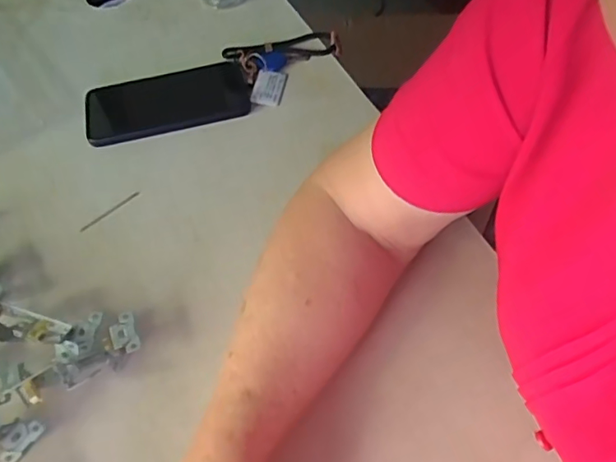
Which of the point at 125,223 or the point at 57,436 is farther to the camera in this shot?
the point at 125,223

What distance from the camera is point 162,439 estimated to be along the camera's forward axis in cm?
36.6

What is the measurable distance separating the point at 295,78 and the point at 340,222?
255mm

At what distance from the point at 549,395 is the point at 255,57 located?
1.453 ft

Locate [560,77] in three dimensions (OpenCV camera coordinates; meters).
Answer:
(0.119, -0.072, 0.245)

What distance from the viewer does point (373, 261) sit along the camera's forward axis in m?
0.39

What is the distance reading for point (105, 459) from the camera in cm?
36.2

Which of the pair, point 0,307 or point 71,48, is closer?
point 0,307

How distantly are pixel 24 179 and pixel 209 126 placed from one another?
0.612 feet

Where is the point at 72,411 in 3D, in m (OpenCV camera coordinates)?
(-0.171, 0.131, 0.379)

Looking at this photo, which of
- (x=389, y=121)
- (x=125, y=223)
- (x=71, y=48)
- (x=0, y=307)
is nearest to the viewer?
(x=389, y=121)

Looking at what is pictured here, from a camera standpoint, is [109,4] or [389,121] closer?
[389,121]

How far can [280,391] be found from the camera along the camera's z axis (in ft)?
1.08

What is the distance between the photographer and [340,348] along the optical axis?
362 millimetres

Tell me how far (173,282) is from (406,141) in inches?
9.12

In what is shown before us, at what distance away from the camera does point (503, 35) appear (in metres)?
0.26

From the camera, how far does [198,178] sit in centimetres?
49.8

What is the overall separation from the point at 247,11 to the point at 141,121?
0.681ft

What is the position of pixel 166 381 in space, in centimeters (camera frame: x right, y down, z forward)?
(-10.7, 11.4, 39.4)

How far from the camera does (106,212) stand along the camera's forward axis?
18.91 inches

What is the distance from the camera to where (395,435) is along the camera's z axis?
0.36 metres

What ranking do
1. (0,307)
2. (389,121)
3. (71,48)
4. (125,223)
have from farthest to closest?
(71,48) > (125,223) > (0,307) > (389,121)

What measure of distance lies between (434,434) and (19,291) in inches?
13.82
